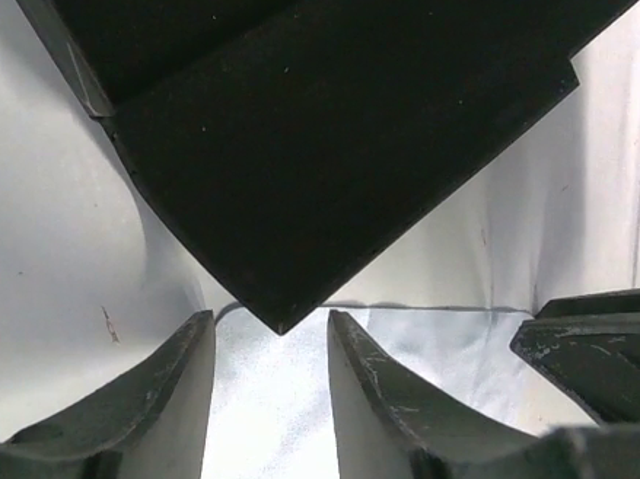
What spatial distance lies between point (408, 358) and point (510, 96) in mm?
91

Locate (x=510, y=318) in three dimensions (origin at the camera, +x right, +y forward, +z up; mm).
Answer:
(72, 222, -30)

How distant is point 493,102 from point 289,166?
5.6cm

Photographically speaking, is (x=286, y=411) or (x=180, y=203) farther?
(x=286, y=411)

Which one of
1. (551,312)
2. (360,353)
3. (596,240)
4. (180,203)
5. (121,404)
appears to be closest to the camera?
(121,404)

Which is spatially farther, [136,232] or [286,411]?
[286,411]

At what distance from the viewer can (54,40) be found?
106mm

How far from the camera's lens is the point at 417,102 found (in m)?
0.150

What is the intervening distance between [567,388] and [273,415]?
0.103 m

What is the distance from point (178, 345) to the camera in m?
0.111

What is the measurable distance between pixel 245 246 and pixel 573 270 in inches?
6.49

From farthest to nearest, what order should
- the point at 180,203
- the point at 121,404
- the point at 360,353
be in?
the point at 180,203 → the point at 360,353 → the point at 121,404

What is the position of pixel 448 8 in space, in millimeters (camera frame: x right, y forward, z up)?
(37, 167, 67)

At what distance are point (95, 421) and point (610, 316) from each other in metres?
0.169

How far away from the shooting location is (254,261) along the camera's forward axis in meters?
0.123

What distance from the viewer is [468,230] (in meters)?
0.201

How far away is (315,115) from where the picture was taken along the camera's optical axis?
0.147 metres

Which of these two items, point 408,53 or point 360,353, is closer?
point 360,353

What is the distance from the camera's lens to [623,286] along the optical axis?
26.3 centimetres

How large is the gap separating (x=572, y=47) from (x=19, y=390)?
0.554 ft

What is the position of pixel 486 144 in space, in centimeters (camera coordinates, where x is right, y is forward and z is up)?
(4.0, 14.1, 2.3)

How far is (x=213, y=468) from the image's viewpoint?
158 mm

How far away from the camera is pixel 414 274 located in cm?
19.0
